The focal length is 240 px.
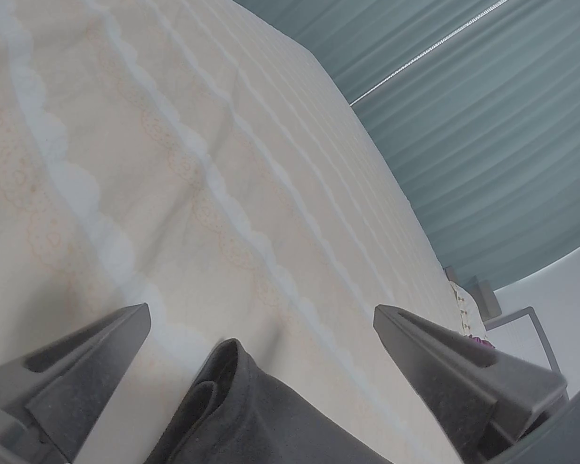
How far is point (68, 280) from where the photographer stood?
6.5cm

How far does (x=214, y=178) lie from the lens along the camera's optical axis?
146mm

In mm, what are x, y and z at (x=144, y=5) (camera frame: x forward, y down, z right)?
(148, -215, -137)

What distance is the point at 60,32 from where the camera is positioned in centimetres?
7.4

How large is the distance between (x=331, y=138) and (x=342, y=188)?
0.433 feet

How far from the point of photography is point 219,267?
12.6 centimetres

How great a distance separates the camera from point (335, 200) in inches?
11.85

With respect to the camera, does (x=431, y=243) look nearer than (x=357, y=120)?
No

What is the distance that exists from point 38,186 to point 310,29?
1.640 metres

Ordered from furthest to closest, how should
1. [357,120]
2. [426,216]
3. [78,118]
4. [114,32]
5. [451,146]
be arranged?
[426,216]
[451,146]
[357,120]
[114,32]
[78,118]

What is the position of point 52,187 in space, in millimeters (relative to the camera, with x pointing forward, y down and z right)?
(67, -14, -90)

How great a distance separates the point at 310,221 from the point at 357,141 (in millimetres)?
516

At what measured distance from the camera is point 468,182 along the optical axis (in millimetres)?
1300

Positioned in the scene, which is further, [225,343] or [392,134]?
[392,134]

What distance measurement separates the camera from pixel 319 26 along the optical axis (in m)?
1.142

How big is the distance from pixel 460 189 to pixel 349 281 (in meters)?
1.505

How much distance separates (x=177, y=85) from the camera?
14.8cm

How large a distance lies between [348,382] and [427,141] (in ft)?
4.841

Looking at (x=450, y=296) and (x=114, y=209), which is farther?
(x=450, y=296)

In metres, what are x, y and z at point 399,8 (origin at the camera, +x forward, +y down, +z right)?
(0.958, -1.194, 0.652)

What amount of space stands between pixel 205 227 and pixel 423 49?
5.089ft

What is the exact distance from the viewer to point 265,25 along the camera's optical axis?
0.544 m

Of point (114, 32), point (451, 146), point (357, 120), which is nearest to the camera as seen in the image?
point (114, 32)
